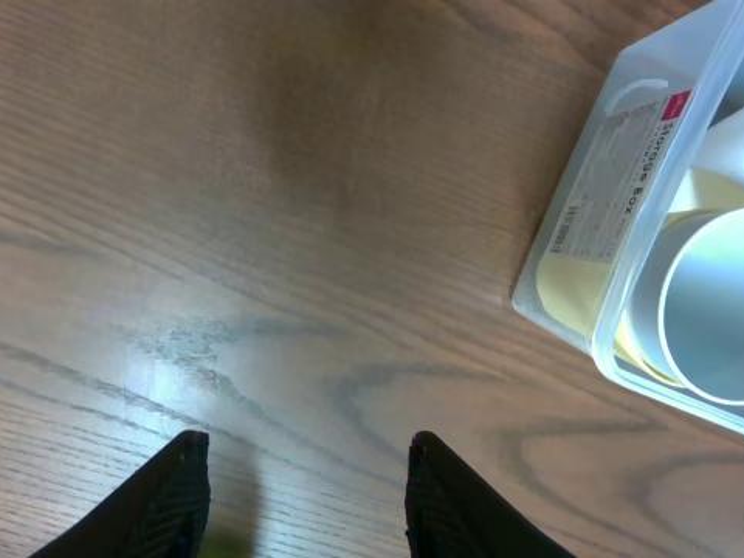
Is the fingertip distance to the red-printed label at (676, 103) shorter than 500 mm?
yes
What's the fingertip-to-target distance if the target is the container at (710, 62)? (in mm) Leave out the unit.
222
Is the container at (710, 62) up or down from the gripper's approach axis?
up
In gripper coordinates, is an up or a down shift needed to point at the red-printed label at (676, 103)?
up
